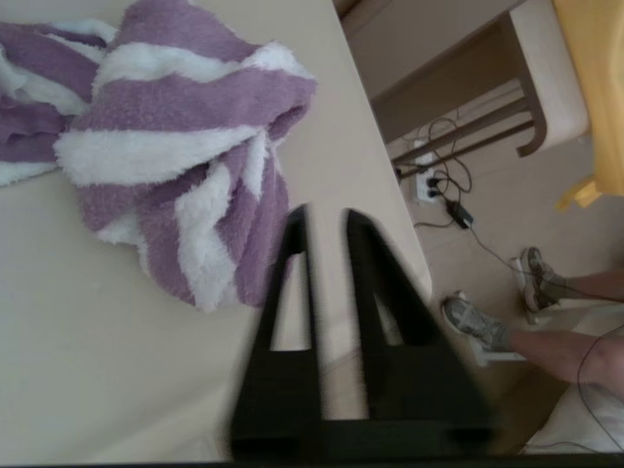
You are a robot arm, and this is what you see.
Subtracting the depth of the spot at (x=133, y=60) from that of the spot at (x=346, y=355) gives 10.7 centimetres.
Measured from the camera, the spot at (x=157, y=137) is 18.0 centimetres away.
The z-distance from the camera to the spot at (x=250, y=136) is 19.8 centimetres.
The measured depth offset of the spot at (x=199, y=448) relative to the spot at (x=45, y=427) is 3.5 centimetres.
